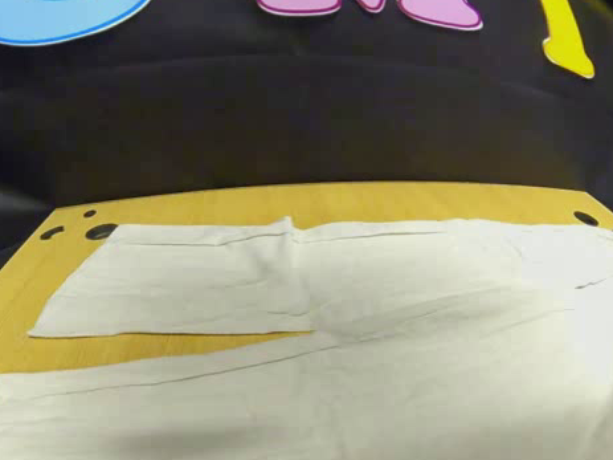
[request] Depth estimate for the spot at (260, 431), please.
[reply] 266 mm
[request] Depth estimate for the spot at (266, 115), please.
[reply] 623 mm
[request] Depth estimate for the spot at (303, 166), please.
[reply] 688 mm
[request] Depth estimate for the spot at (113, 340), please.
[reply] 357 mm
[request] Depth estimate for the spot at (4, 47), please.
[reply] 444 mm
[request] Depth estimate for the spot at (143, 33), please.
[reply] 497 mm
